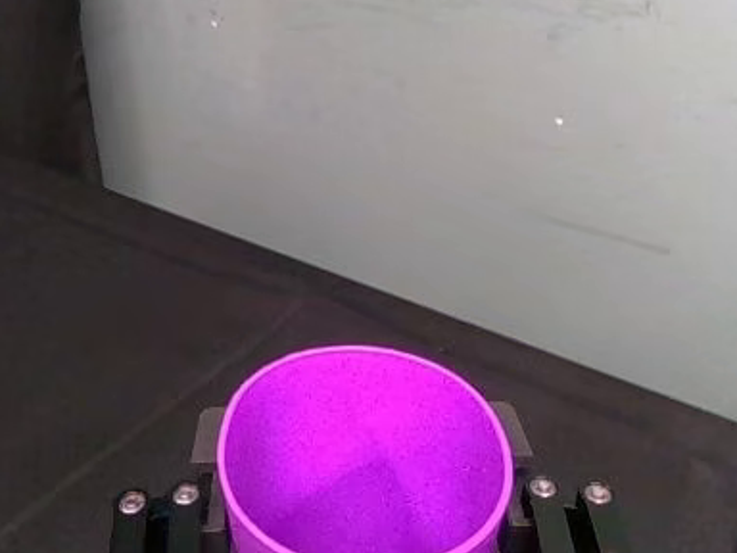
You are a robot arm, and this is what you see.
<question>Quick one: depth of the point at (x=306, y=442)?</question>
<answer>Estimated at 188 millimeters.</answer>
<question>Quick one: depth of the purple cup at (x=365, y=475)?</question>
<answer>Estimated at 195 millimeters.</answer>
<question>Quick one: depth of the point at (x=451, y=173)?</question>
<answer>Estimated at 722 millimeters.</answer>
